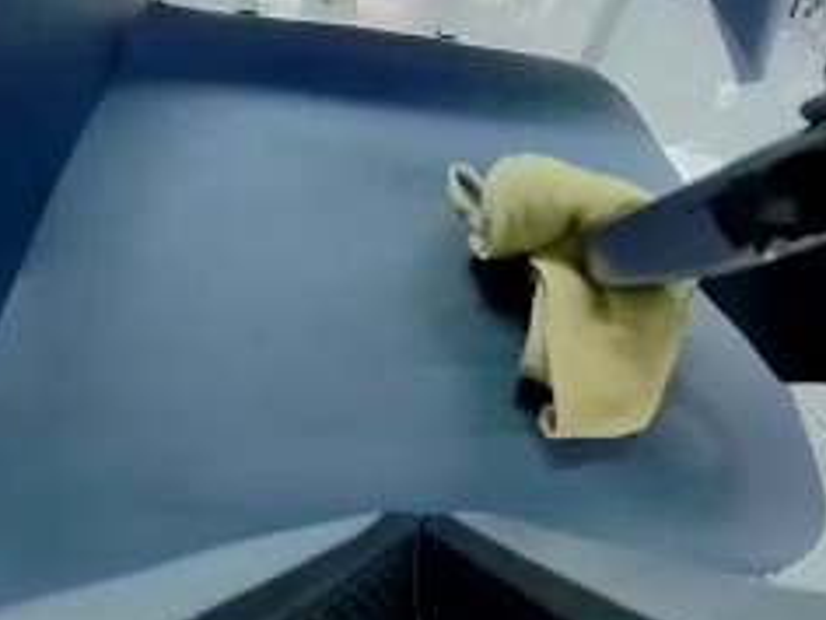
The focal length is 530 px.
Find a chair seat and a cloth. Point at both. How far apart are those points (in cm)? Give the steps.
Chair seat: at (246, 334), depth ≈ 20.2 cm
Cloth: at (603, 348), depth ≈ 20.4 cm
Gap across the image ≈ 14.2 cm
Depth gap = 20.4 − 20.2 = 0.2 cm
Distance = √(gap across the image² + depth gap²) = √(14.2² + 0.2²) = 14.2 cm
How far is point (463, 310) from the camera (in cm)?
23.2
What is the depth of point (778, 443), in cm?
22.4
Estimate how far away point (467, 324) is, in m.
0.228
